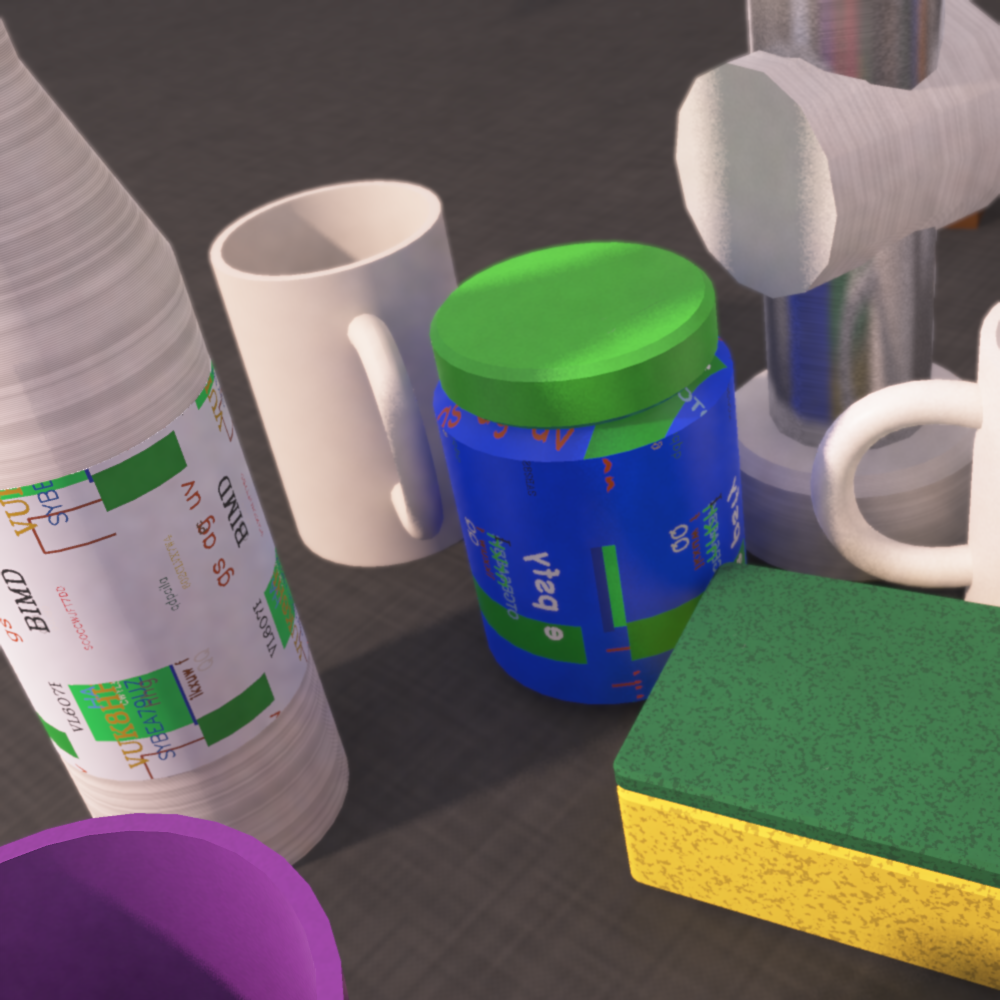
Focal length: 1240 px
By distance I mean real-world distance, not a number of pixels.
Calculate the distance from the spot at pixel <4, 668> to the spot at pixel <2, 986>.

8.3 inches

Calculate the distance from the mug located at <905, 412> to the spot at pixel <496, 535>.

3.8 inches

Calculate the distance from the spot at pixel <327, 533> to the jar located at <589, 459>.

5.3 inches

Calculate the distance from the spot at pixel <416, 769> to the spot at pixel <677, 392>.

4.5 inches

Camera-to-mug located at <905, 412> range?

10.8 inches

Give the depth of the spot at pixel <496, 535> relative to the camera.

11.2 inches

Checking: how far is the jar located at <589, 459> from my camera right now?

10.3 inches

